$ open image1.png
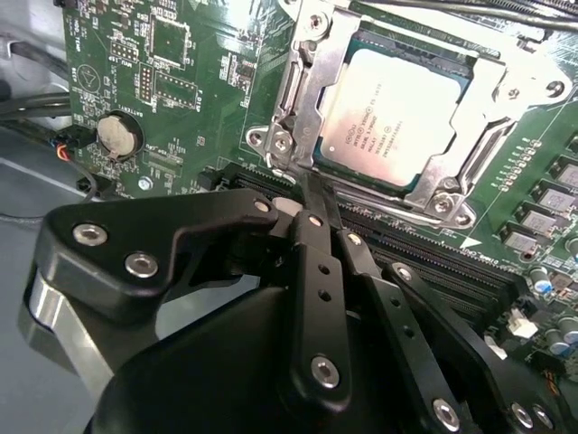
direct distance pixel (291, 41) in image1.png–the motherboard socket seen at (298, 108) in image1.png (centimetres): 2.5
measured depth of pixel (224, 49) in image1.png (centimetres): 14.2
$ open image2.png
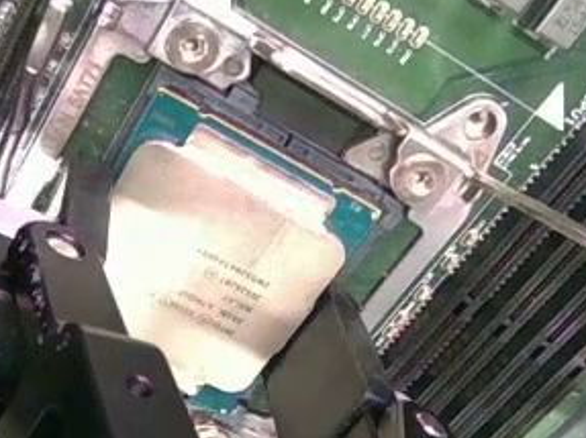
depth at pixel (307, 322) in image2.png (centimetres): 15.3
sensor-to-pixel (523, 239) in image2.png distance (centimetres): 16.3
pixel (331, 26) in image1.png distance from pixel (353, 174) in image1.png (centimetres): 5.7
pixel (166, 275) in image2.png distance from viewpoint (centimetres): 14.5
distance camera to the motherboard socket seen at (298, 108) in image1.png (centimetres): 13.9
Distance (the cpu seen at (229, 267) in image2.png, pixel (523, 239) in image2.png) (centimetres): 5.7
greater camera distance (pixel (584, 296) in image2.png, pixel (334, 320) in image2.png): pixel (584, 296) in image2.png
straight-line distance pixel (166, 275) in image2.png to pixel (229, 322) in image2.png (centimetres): 1.6
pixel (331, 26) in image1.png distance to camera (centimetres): 12.2
